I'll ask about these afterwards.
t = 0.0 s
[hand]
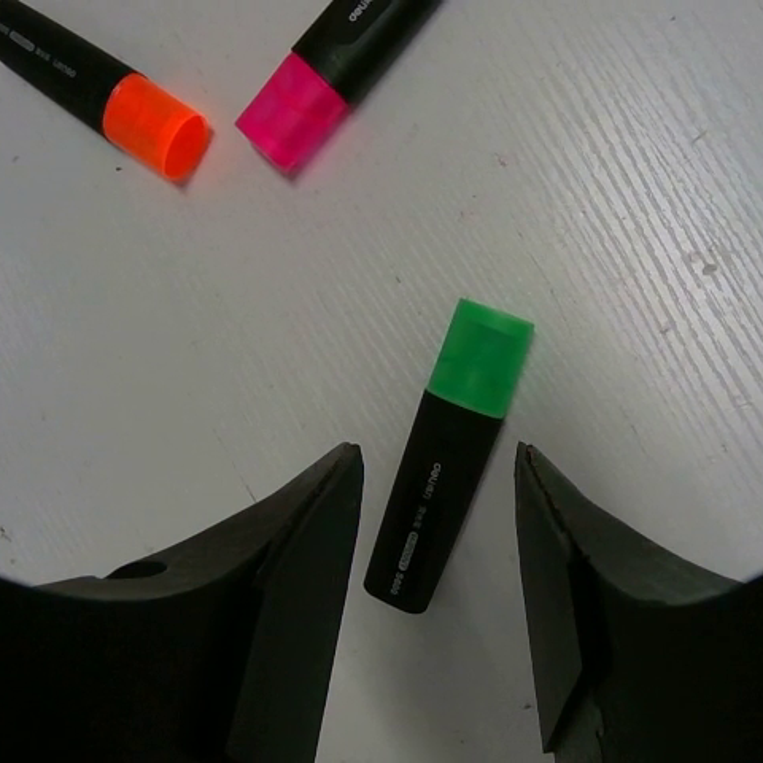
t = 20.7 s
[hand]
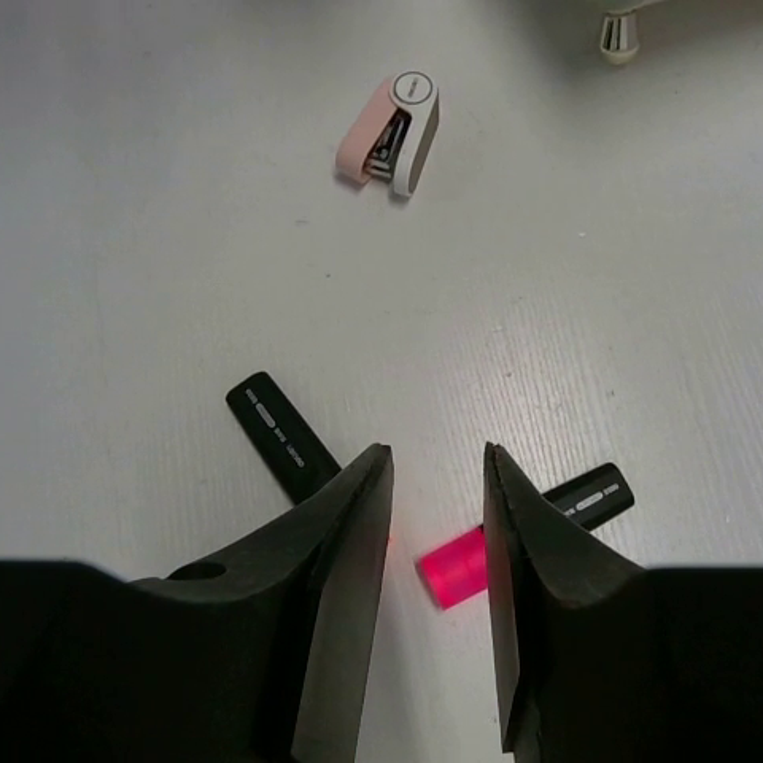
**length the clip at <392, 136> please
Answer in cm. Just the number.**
5.9

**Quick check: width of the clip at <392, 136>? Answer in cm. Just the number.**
4.0

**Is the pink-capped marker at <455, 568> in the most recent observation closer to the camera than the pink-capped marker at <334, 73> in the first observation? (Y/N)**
N.

